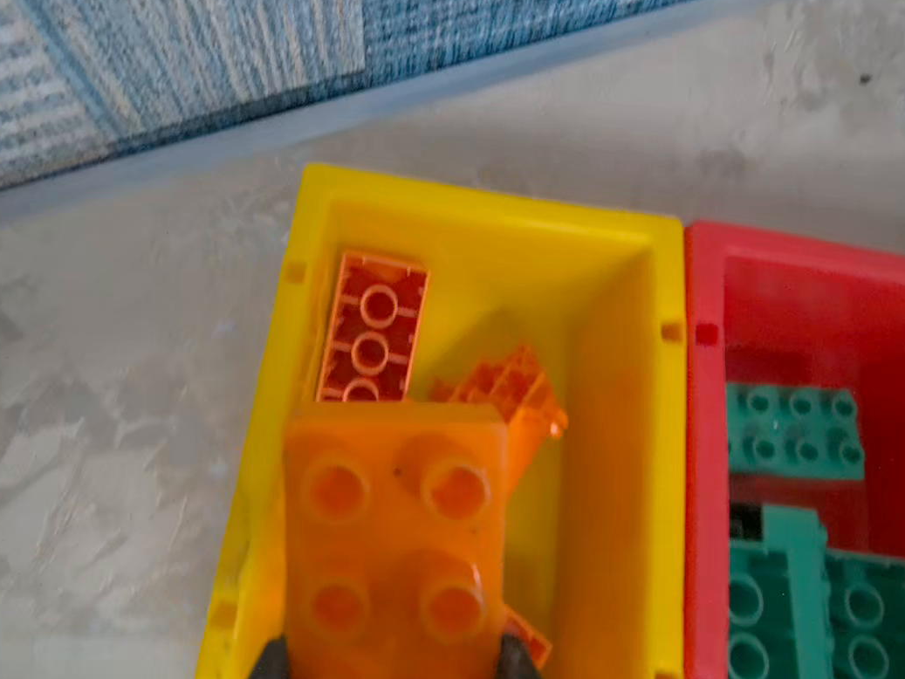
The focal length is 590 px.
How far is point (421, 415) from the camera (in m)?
0.08
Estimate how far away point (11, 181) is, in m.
0.28
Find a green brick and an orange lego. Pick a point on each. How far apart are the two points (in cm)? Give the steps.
Green brick: at (790, 423), depth ≈ 21.9 cm
Orange lego: at (394, 474), depth ≈ 8.1 cm
Gap across the image ≈ 15.1 cm
Depth gap = 21.9 - 8.1 = 13.8 cm
Straight-line distance = √(gap across the image² + depth gap²) = √(15.1² + 13.8²) = 20.5 cm
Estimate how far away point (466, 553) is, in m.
0.08
